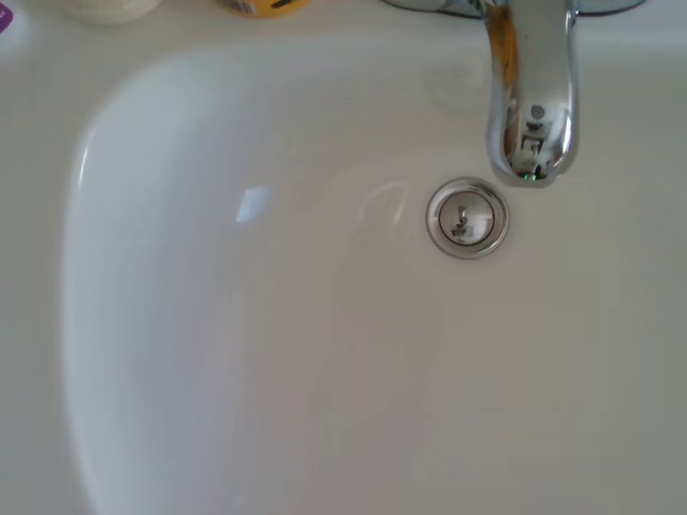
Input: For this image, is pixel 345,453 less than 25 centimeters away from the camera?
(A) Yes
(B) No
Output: B
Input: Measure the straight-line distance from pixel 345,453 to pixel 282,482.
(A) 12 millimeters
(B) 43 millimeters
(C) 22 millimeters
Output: B
